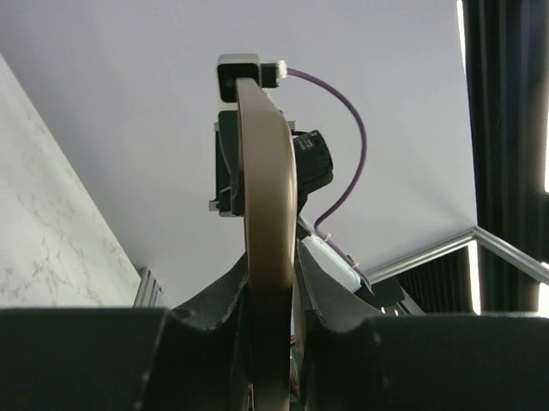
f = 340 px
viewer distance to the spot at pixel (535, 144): 80.5 inches
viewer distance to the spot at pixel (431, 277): 177.3 inches
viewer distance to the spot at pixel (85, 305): 21.7 inches
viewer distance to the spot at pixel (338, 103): 31.5 inches
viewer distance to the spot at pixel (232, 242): 35.0 inches
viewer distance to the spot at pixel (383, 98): 32.3 inches
